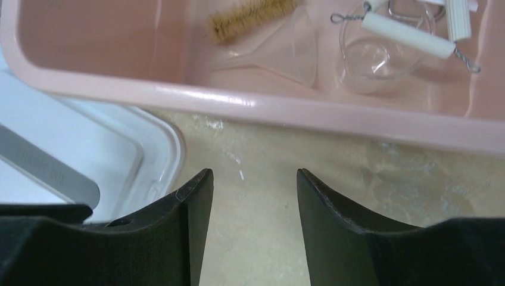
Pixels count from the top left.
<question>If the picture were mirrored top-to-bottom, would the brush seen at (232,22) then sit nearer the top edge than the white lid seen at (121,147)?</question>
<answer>No.</answer>
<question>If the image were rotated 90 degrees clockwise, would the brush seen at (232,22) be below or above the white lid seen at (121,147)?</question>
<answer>Below.</answer>
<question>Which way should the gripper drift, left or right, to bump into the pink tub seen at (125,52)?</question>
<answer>Left.</answer>
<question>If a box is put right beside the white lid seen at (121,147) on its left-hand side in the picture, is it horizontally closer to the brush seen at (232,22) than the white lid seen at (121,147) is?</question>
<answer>No.</answer>
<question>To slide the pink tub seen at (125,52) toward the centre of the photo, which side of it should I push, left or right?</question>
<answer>Left.</answer>
